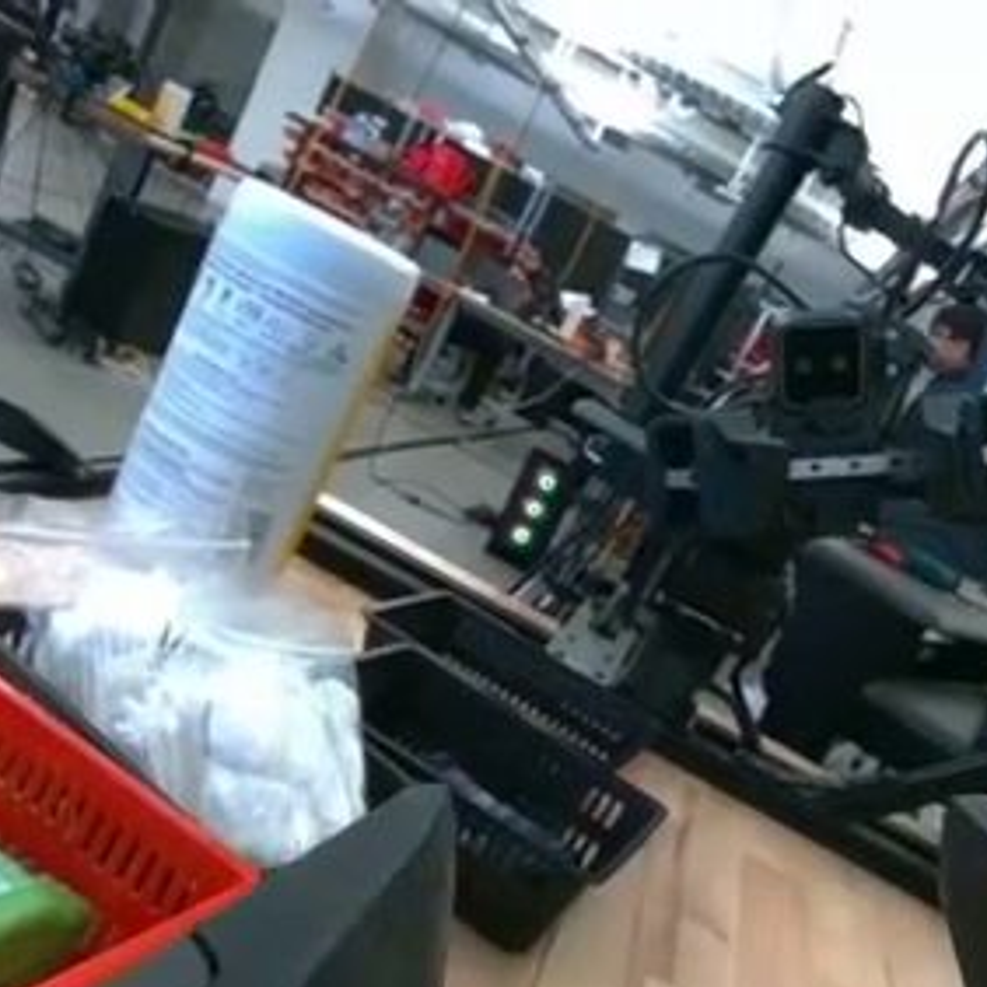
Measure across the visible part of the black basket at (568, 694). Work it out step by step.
Real size ≈ 14.3 cm
Edges: (377, 605), (651, 737)
Apparent size = √((651 - 377)² + (737 - 605)²) = 304 px
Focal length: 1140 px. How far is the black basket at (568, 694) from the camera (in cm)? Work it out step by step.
Distance from the camera = focal length × real size / apparent size = 1140 × 14.3 / 304 = 53.6 cm
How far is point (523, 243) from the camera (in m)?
3.491
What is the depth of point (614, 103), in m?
3.358
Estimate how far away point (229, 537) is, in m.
0.570
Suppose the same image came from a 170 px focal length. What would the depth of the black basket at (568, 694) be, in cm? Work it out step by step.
Distance from the camera = focal length × real size / apparent size = 170 × 14.3 / 304 = 8.0 cm
